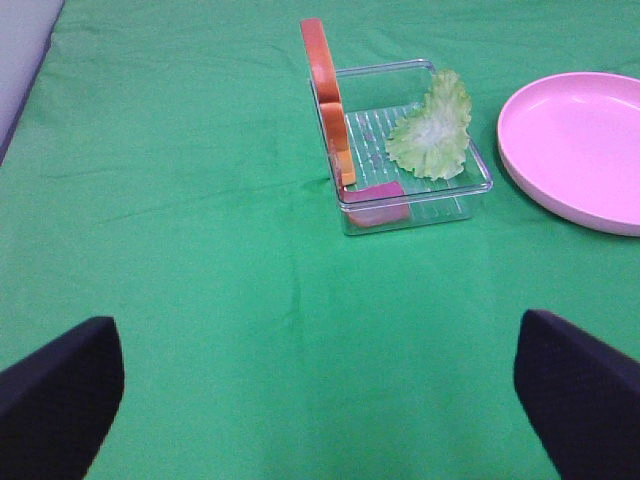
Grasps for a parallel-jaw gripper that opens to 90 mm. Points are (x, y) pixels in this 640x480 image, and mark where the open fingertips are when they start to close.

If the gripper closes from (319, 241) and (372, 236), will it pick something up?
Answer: No

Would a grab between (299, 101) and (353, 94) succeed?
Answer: Yes

